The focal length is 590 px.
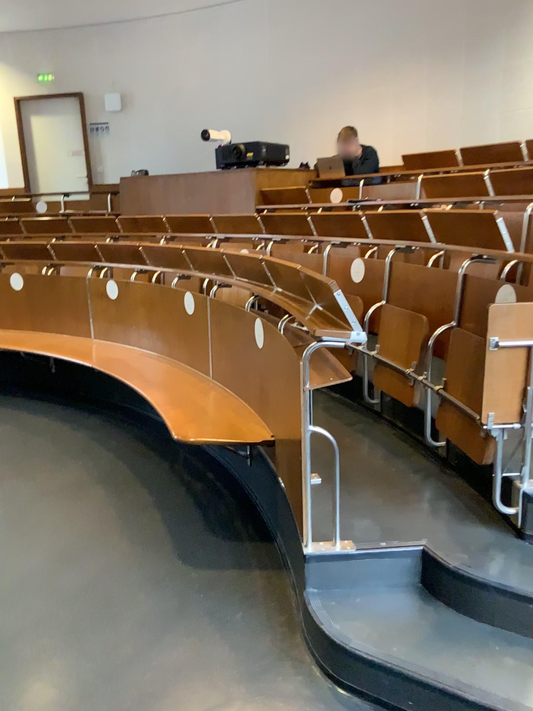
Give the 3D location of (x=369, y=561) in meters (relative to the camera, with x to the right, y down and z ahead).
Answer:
(0.36, 0.74, 2.06)

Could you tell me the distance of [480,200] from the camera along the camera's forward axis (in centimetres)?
272

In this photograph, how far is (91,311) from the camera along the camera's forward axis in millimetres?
4645

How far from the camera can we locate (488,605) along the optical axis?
186 cm

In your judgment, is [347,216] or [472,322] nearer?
[472,322]

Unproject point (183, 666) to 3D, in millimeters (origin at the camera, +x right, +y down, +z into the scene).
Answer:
(-272, 1055, 1954)

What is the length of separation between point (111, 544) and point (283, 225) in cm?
256

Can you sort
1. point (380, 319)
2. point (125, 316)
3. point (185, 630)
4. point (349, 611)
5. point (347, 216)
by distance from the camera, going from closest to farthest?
point (349, 611), point (185, 630), point (380, 319), point (347, 216), point (125, 316)

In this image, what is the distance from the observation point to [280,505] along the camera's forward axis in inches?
106

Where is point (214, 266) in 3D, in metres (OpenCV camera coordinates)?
(-0.31, -0.48, 3.53)

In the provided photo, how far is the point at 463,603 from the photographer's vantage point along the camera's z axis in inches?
75.1

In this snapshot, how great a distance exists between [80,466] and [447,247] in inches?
93.3

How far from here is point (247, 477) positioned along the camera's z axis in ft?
9.77

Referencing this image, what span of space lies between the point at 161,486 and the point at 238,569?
901 millimetres

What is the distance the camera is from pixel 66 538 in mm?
2719

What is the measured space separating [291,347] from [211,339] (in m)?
1.29

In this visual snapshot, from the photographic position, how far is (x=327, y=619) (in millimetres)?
1906

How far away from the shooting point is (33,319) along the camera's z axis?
4750 millimetres

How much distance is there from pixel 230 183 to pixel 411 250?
7.16 ft

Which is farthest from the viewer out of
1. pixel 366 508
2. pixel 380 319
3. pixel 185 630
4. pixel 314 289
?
pixel 380 319

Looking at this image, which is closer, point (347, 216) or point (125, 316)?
point (347, 216)

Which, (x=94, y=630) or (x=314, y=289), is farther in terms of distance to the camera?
(x=314, y=289)

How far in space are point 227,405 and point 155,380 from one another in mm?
615
